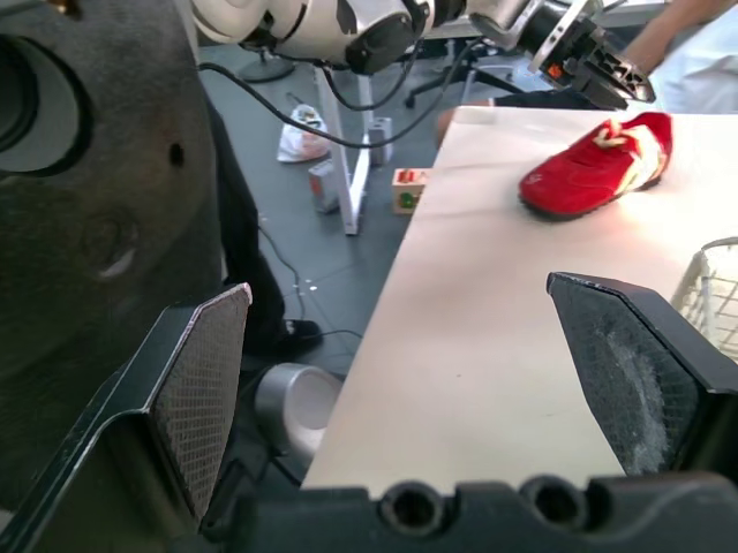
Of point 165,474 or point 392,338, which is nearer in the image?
point 165,474

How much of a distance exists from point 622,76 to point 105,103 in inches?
17.04

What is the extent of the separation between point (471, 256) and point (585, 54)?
0.212m

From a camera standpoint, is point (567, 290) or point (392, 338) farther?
point (392, 338)

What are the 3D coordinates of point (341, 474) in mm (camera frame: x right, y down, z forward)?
(-15, 123, 278)

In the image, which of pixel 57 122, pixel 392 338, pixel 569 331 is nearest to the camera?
pixel 569 331

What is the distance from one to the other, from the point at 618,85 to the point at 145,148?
0.420m

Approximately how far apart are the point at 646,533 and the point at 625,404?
0.032m

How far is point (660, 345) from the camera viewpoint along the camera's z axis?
2.61 inches

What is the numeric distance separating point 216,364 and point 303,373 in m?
0.383

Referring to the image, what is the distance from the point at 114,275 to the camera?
202 millimetres

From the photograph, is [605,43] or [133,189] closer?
[133,189]

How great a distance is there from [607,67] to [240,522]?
0.484 metres

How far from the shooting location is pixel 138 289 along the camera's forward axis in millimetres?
218

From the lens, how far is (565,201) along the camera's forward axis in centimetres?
41.0

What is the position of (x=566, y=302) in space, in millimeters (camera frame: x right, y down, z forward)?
(43, 5, 96)

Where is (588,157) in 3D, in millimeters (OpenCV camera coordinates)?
(215, -116, 426)

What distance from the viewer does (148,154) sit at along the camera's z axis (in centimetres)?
20.3

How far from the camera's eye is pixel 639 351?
0.232ft

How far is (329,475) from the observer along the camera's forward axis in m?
0.279

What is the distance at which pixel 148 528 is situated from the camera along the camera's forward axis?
0.064 meters

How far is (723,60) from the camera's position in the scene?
86.1 centimetres

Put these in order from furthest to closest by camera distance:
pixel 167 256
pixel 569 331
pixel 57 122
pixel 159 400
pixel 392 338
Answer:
1. pixel 392 338
2. pixel 167 256
3. pixel 57 122
4. pixel 569 331
5. pixel 159 400
